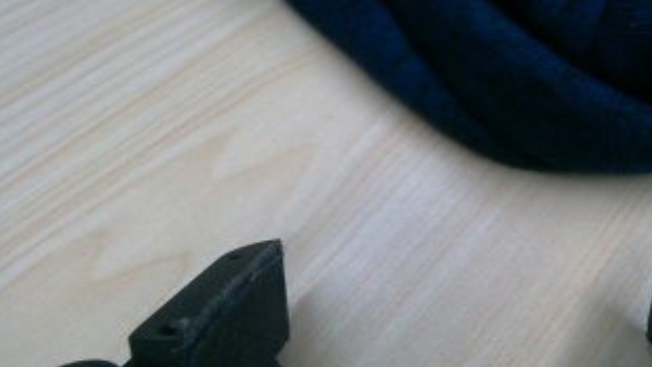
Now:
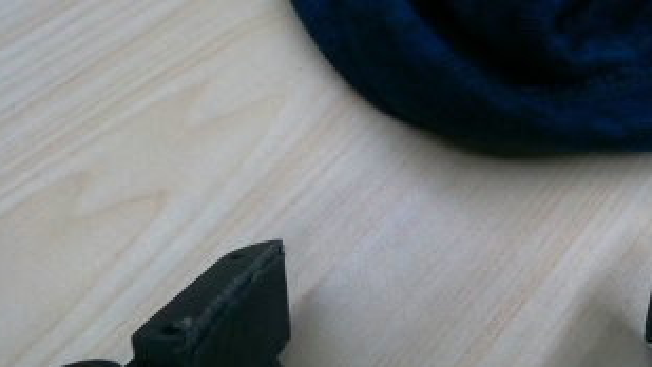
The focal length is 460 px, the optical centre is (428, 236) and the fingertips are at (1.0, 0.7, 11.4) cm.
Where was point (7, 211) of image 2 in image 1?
[21, 275]
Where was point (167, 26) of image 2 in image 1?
[191, 73]
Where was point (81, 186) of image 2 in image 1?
[100, 247]
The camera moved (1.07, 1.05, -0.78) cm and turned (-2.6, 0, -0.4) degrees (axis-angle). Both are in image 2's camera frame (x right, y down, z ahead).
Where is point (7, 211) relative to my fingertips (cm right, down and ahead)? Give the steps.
In image 1: (21, 275)
Lens distortion: small
With the camera's turn undone = (21, 275) rotated by (2.6, 0, 0.4) degrees = (22, 251)
Shift in y = 251 - 211 = 40 px
Pixels from centre = 251 - 236 = 15 px
Depth = (focal length * move down - pixels from centre * move ahead) / shift = (460 * 1.05 - 15 * (-0.78)) / 40 = (483 - (-11.7)) / 40 = 494.7 / 40 = 12.4 cm
Right of the camera ≈ -11.5 cm
Down from the camera ≈ -0.7 cm
From the fingertips = (right, down, depth) - fingertips = (-11.5, -0.7, 12.4) - (1.0, 0.7, 11.4) = (-12.5, -1.4, 1.0) cm
Would the fingertips close on that exact spot? no
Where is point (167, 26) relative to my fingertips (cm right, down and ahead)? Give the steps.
In image 1: (191, 73)
Lens distortion: small, but the point shifts too little to triangulate reliably
Depth by eye ≈ 14.7 cm
Right of the camera = (x - centre x) * depth / focal length = (167 - 428) * 14.7 / 460 = -8.3 cm
Down from the camera = (y - centre y) * depth / focal length = (26 - 236) * 14.7 / 460 = -6.7 cm
From the fingertips = (right, down, depth) - fingertips = (-8.3, -6.7, 14.7) - (1.0, 0.7, 11.4) = (-9.3, -7.4, 3.3) cm
Would the fingertips close on that exact spot? no
